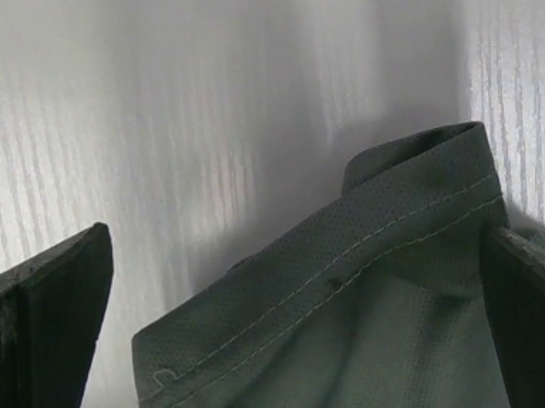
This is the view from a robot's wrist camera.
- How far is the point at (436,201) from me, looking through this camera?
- roughly 15.4 centimeters
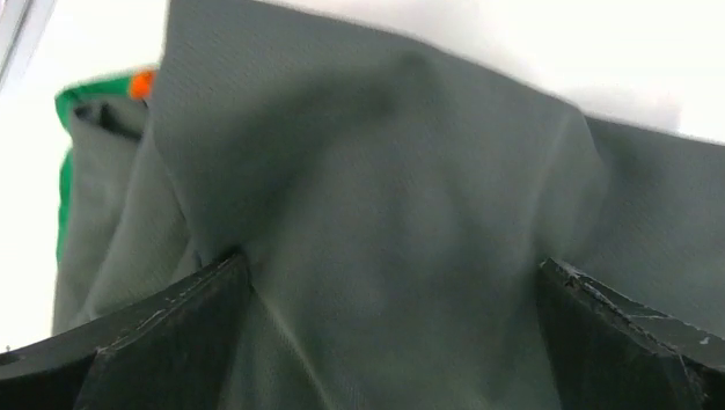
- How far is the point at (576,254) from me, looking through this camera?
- roughly 14.1 centimeters
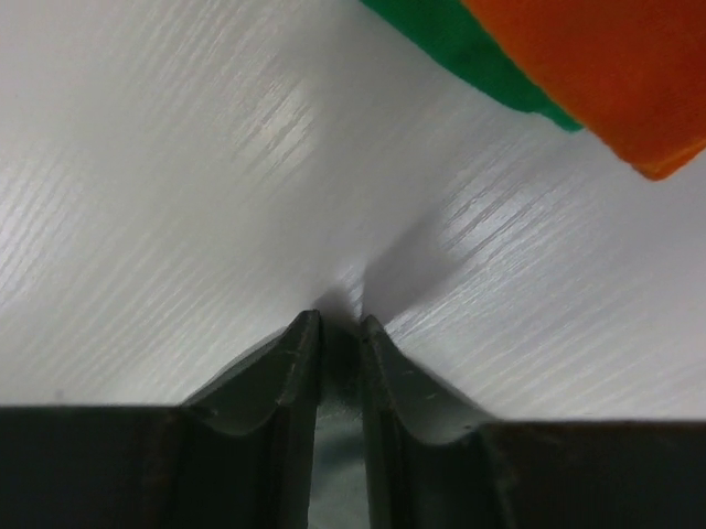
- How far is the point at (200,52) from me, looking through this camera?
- roughly 11.3 centimeters
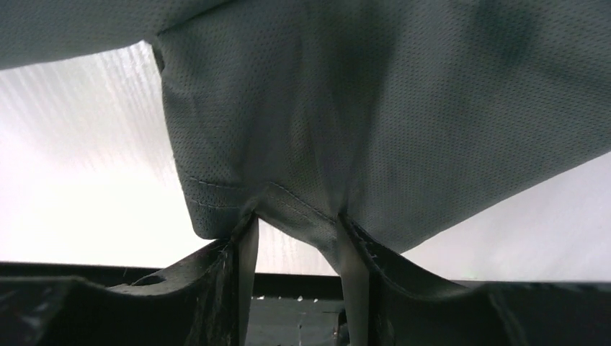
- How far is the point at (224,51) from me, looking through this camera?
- roughly 9.2 centimeters
